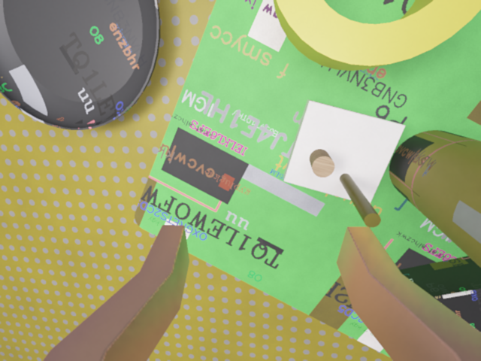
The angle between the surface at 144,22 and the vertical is 69°.
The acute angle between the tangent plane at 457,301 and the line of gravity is 90°.
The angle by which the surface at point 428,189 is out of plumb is 0°.
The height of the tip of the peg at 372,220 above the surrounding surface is 7 cm.
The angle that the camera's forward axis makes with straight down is 21°.
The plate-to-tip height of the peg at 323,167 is 2 cm.
